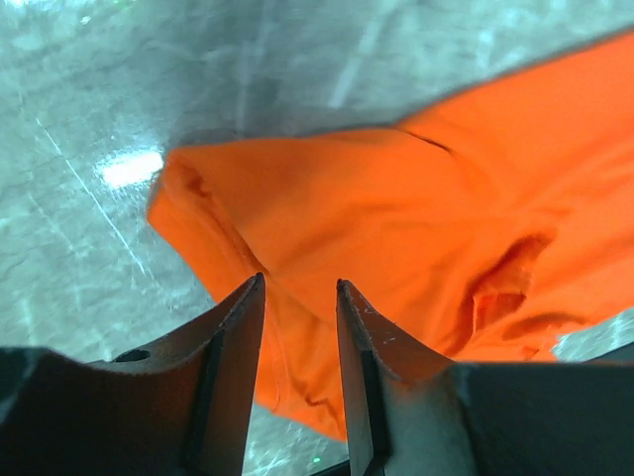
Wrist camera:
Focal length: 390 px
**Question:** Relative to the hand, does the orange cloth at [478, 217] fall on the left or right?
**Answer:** Right

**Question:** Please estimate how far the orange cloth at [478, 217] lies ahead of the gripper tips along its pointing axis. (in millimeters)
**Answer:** Roughly 92 mm

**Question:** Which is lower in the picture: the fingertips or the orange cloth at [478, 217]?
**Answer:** The fingertips

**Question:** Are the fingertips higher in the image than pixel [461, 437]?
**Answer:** Yes

